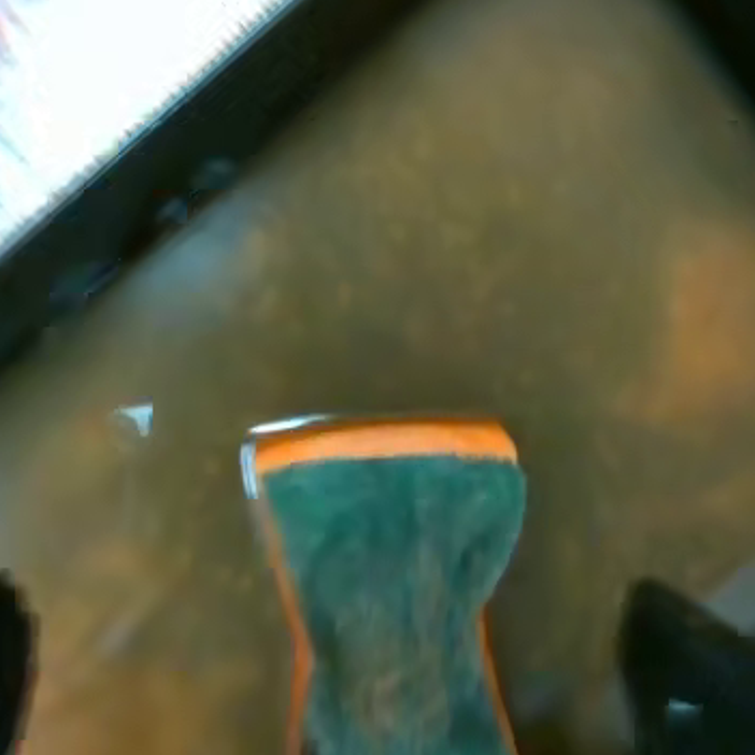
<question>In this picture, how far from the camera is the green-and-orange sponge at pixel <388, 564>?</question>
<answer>Roughly 13.1 centimeters from the viewpoint.</answer>
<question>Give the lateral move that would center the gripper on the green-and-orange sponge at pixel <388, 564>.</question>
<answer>For the green-and-orange sponge at pixel <388, 564>: 1.3 centimeters to the right.</answer>
